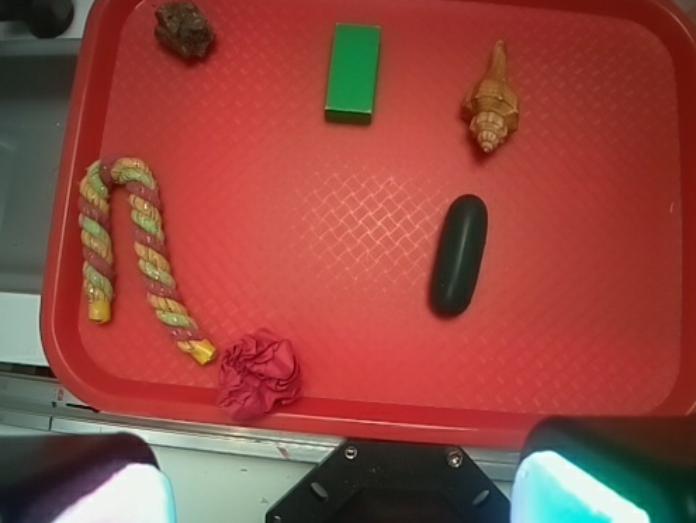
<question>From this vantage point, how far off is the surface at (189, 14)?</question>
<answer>approx. 29.5 centimeters</answer>
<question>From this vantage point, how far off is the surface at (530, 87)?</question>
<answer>approx. 31.3 centimeters</answer>
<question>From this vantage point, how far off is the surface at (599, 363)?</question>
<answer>approx. 28.6 centimeters</answer>
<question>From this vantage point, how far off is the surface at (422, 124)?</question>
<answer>approx. 30.6 centimeters</answer>
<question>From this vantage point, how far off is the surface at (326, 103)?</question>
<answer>approx. 29.5 centimeters</answer>
